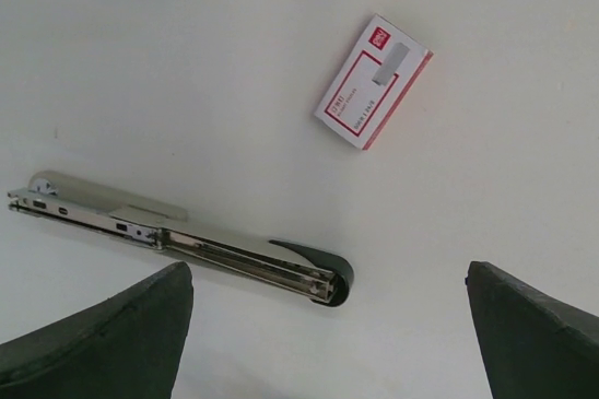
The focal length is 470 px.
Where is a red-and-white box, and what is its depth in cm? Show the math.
Position in the image: (385, 63)
Opposite edges: (337, 131), (404, 33)
Size in the image = √((404 − 337)² + (131 − 33)²) = 119 px
True size ≈ 6.7 cm
Depth = focal length × true size / size in the image = 470 × 6.7 / 119 = 26.5 cm
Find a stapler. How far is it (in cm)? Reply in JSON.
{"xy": [63, 198], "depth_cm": 37.6}
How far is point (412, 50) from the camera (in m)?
0.26
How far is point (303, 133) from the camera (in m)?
0.31
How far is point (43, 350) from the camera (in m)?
0.08
